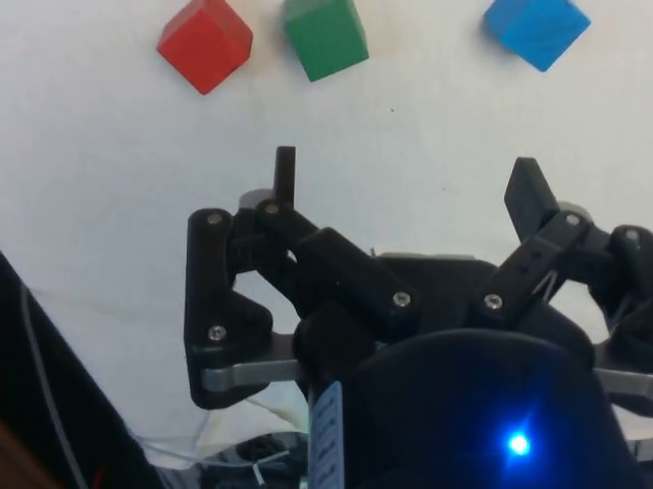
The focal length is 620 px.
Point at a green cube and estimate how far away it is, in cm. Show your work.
Pixel: (324, 35)
Edge pixels: (290, 44), (360, 18)
Apparent span = √((360 - 290)² + (44 - 18)²) = 75 px
Actual span ≈ 5.4 cm
Distance = focal length × actual span / apparent span = 620 × 5.4 / 75 = 44.6 cm
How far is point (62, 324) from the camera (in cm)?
72.4
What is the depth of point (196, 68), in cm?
46.9
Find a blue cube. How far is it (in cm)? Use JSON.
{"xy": [536, 29], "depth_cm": 45.2}
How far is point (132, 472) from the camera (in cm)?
115.6
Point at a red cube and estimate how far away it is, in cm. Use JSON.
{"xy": [205, 43], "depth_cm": 45.6}
